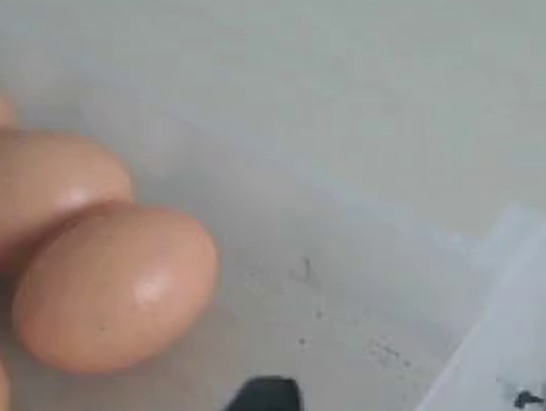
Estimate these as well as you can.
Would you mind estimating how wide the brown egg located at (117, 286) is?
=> 5.7 centimeters
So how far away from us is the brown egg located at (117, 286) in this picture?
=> 27.7 centimeters
